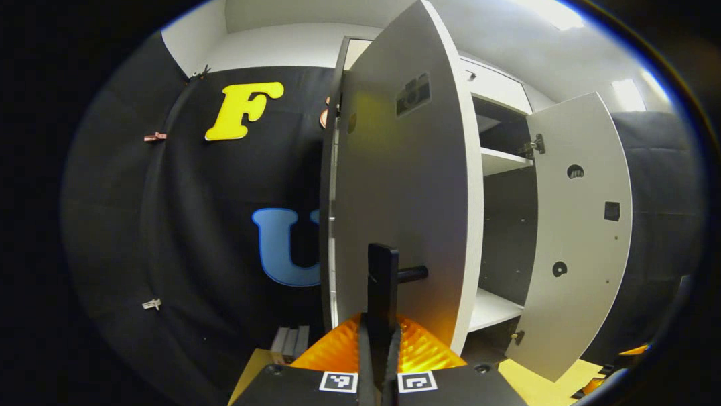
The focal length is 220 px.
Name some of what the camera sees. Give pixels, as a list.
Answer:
- shoe cabinet (499, 168)

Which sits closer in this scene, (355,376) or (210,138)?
(355,376)

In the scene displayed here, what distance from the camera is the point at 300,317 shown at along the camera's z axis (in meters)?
0.598

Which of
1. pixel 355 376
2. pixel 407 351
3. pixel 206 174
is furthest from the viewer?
pixel 206 174

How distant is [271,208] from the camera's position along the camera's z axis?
0.624m

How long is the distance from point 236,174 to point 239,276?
370mm

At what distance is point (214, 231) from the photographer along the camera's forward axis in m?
0.580

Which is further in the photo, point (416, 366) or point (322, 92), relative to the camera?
point (322, 92)

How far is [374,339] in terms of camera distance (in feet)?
0.319

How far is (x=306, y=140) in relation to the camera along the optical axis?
66.1cm

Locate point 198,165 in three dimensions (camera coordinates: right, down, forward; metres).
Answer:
(-0.571, -0.160, 0.582)

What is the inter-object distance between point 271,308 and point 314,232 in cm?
33.3

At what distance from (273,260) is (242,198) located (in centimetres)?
24.3

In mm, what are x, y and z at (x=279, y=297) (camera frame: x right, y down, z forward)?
(-268, 340, 597)

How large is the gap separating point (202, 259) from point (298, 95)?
2.381 feet

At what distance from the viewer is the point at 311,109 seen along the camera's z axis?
0.672 meters

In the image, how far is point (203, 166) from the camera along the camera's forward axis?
587mm

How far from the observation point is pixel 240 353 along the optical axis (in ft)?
1.748
